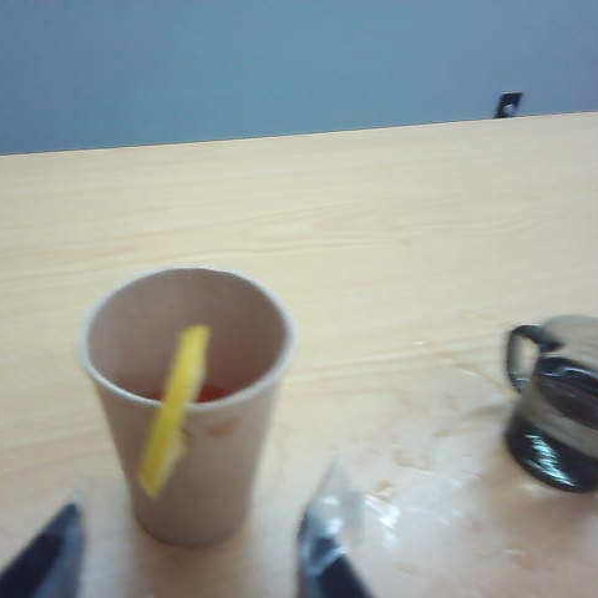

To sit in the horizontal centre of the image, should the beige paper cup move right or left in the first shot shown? right
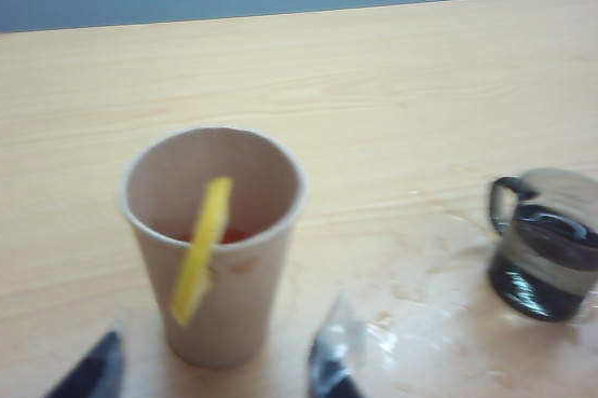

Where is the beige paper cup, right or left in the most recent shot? left
